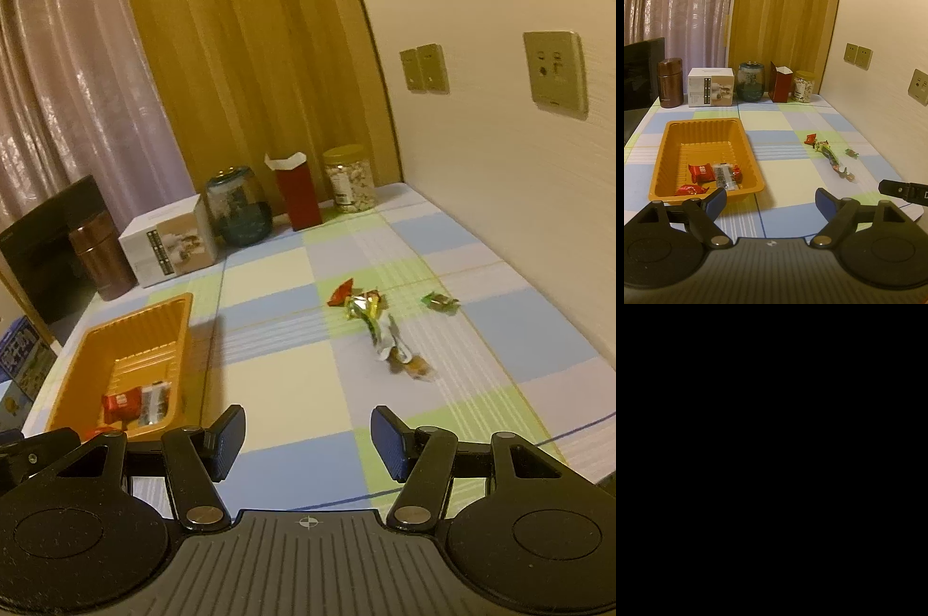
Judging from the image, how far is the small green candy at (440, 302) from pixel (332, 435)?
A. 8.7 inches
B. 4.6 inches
A

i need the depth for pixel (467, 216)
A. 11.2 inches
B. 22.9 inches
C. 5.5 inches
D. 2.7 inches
B

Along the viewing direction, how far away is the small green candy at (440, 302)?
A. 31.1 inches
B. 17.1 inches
B

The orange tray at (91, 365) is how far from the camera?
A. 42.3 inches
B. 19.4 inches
B

